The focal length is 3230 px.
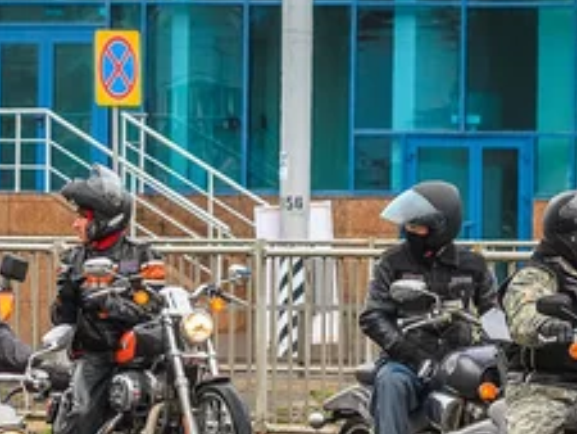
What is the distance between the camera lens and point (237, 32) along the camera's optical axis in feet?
149

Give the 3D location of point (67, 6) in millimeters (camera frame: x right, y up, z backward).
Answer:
(-3139, 2992, -45960)

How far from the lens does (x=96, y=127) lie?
45.8 metres

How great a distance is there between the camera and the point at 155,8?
45819mm

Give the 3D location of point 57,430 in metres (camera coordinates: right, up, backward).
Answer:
(-1.23, -1.13, -17.13)

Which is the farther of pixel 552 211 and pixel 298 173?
pixel 298 173

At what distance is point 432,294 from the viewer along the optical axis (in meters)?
15.4

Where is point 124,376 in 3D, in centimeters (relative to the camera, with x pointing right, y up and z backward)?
(-87, -84, -1711)

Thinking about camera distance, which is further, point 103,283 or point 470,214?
point 470,214

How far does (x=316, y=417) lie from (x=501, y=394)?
2.21 meters

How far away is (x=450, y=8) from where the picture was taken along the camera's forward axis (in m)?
45.2

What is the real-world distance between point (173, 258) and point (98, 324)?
15.1ft

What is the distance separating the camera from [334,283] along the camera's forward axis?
68.8 ft

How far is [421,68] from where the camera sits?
148ft

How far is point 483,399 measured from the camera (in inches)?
568

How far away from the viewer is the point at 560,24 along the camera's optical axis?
44.9 m

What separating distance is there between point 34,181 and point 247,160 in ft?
9.79

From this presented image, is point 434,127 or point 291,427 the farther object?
point 434,127

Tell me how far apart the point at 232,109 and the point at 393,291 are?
3007cm

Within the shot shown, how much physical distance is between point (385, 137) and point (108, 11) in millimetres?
4344

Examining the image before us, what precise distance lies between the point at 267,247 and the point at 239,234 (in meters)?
23.9

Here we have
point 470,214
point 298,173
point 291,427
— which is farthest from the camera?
point 470,214

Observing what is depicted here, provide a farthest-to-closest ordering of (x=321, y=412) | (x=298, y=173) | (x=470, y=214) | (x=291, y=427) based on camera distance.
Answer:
(x=470, y=214)
(x=298, y=173)
(x=291, y=427)
(x=321, y=412)
